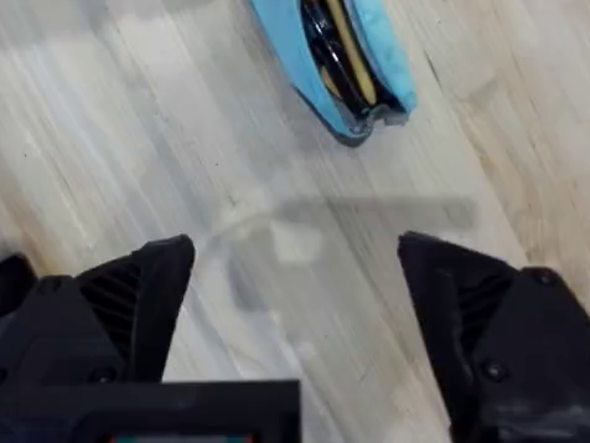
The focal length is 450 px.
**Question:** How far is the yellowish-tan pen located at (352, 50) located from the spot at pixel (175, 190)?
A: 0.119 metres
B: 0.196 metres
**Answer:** B

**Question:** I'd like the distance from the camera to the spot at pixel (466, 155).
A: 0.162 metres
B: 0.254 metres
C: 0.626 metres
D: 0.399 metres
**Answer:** D

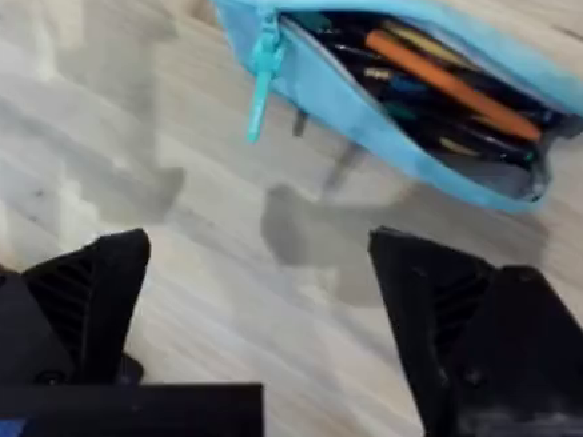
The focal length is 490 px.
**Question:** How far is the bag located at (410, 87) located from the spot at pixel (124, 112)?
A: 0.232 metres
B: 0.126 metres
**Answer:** A

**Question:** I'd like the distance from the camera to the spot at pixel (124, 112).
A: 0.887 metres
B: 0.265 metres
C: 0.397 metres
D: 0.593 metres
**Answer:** C

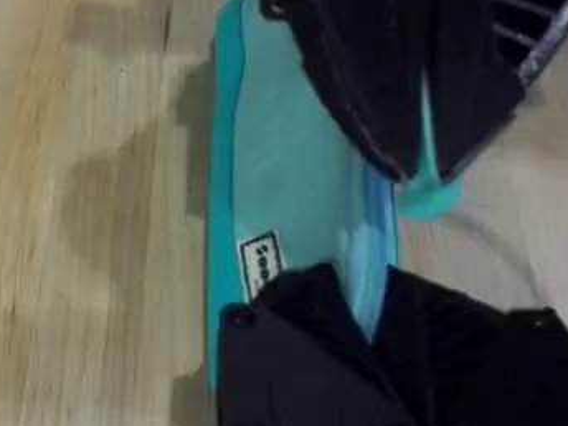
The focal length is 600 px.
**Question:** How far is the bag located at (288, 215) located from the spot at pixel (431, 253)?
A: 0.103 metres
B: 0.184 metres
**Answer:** A

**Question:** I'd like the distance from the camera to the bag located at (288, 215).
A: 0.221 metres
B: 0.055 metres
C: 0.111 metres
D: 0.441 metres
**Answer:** A

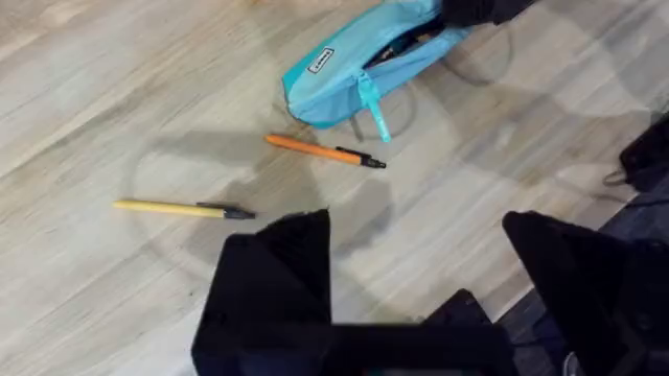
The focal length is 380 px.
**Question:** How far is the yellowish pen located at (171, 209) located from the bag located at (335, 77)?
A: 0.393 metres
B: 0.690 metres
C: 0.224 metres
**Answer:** C

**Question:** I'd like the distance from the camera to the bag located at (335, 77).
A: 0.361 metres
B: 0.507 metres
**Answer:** A

